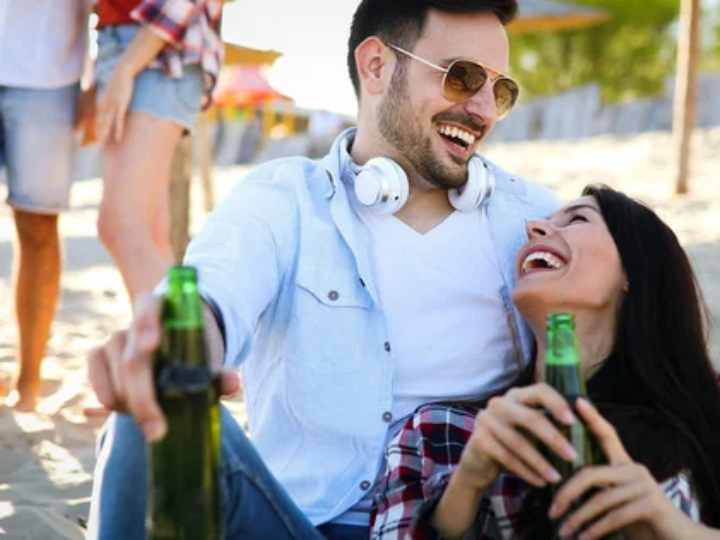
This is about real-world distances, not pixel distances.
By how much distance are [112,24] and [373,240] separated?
1.70m

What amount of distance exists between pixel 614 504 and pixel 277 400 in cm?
91

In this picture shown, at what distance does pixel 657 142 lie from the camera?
1500 centimetres

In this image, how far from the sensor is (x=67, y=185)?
3769 millimetres

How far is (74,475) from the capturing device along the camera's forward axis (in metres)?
3.25

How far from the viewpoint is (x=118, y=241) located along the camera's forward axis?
3.51 m

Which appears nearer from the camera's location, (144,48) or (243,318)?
(243,318)

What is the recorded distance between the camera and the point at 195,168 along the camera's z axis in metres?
20.0

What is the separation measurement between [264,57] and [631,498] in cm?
732

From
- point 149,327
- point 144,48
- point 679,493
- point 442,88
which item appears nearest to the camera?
point 149,327

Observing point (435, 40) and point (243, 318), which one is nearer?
point (243, 318)

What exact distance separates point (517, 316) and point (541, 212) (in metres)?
0.40

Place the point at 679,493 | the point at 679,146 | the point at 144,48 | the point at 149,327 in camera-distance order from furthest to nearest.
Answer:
the point at 679,146
the point at 144,48
the point at 679,493
the point at 149,327

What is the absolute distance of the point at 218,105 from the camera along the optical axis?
23.0 meters

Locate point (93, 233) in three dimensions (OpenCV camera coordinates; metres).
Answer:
(-2.61, -0.36, 9.78)

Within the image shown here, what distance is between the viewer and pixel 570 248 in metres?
2.26

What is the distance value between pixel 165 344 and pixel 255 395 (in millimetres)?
942

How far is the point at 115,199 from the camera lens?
347 centimetres

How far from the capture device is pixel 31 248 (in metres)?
3.79

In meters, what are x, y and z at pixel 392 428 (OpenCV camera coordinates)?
(0.07, 0.35, 2.18)

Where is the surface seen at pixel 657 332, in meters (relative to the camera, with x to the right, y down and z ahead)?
(0.65, 0.14, 2.14)

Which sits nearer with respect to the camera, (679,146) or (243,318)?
(243,318)

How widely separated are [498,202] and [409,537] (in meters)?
1.08
